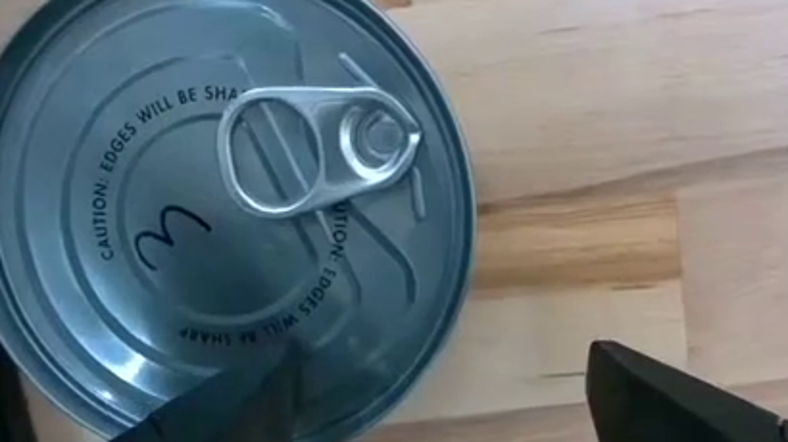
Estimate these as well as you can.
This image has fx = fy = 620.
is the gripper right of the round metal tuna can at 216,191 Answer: Yes.
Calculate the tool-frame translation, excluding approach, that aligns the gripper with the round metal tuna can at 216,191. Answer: Left: 1.6 in, then up: 1.1 in.
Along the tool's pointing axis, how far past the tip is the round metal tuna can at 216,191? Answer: Approx. 0.4 in.
